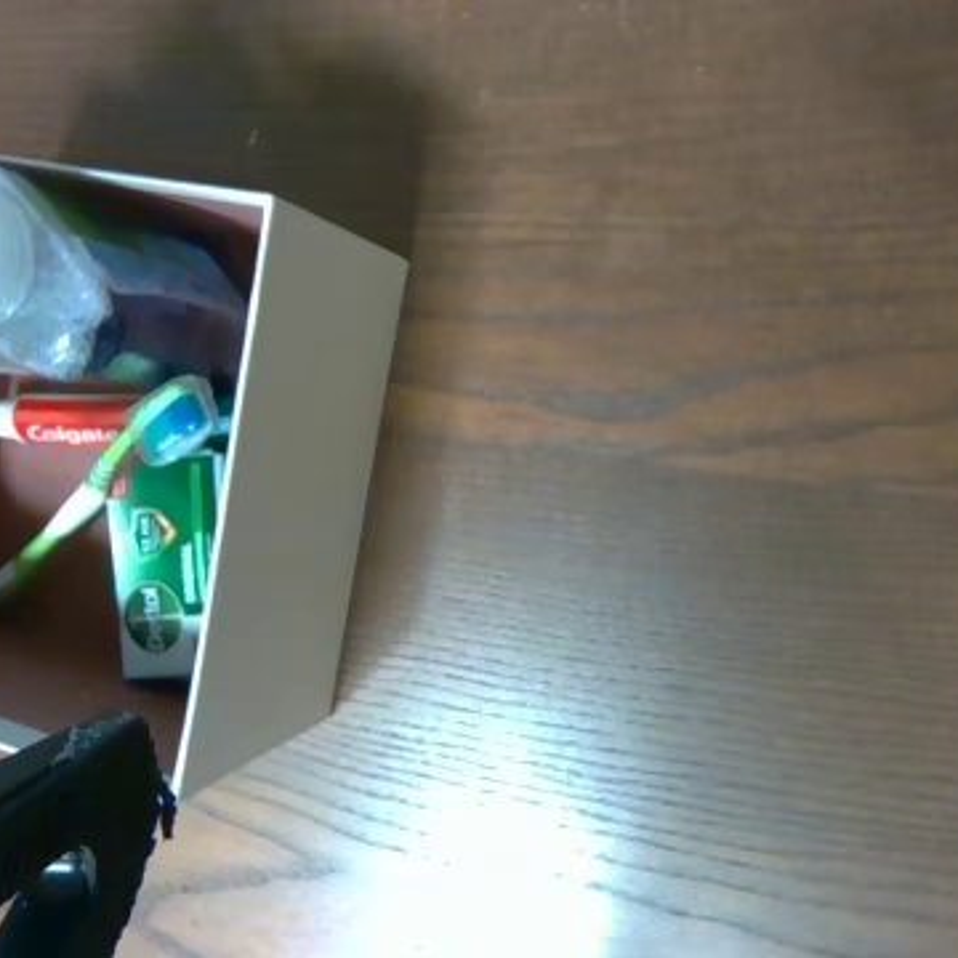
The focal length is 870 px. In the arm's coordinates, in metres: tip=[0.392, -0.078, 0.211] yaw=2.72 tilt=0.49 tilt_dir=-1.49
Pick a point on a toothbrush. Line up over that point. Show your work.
Toothbrush: pixel (171, 424)
Going straight down, the gripper lands at: (719, 572)
Gap right in the image ~ -0.191 m
Gap up in the image ~ 0.052 m
Image right, in the arm's axes = (cos(yaw), sin(yaw)) = (cos(2.72), sin(2.72)) = (-0.912, 0.409)
Image up, in the arm's axes = (-sin(yaw), cos(yaw)) = (-0.409, -0.912)
Move = gap right * image right + gap up * image up = -0.191 * (-0.912, 0.409) + 0.052 * (-0.409, -0.912) = (0.153, -0.126) m
Goal = tip + move = (0.392, -0.078) + (0.153, -0.126) = (0.545, -0.204) m
Distance to move = sqrt(0.153**2 + (-0.126)**2) = 0.198 m
Lined up before the move (within 0.02 m)? 0.198 >= 0.02, so no
